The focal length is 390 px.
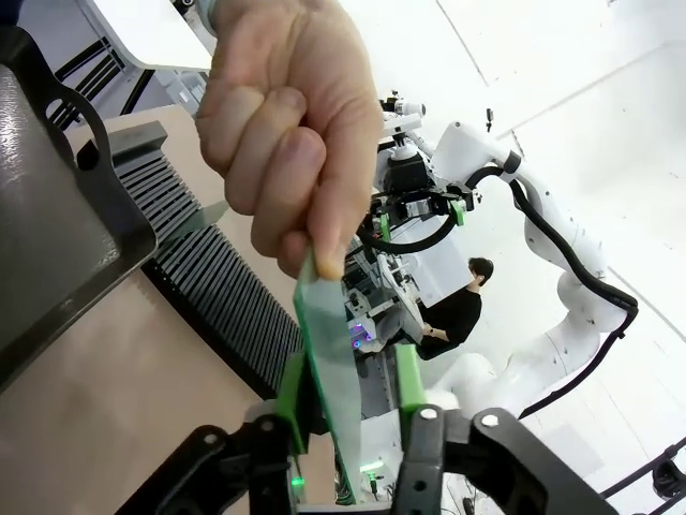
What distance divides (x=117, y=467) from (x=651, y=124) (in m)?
5.621

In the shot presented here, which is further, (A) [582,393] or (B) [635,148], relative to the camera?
(B) [635,148]

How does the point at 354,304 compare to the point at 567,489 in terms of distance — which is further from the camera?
the point at 354,304

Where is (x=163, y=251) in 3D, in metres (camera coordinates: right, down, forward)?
(-0.210, -0.014, 0.422)

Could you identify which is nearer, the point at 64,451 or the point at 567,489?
the point at 567,489

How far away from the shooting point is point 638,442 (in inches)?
82.85

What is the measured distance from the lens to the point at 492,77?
3.630m

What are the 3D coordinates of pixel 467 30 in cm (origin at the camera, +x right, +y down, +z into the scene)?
(129.4, -241.2, 338.7)

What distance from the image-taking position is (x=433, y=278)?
8.665 ft

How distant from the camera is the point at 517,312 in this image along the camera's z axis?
12.910ft

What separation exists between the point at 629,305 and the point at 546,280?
3.827m

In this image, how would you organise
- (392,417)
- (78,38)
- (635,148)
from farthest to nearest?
(635,148), (78,38), (392,417)

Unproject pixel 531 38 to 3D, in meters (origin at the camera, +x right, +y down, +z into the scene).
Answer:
(2.012, -2.409, 3.327)

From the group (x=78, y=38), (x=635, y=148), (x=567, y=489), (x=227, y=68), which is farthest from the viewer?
(x=635, y=148)

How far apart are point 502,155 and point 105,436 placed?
688mm

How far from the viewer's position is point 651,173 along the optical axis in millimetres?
3683

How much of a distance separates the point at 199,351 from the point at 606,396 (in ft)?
11.113

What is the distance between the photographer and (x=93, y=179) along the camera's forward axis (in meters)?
0.355

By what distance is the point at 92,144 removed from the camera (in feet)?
1.129

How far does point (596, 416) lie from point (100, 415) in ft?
11.267

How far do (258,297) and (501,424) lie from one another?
1.689 feet

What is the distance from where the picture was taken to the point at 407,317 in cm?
288.7

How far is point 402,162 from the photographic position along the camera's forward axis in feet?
1.795
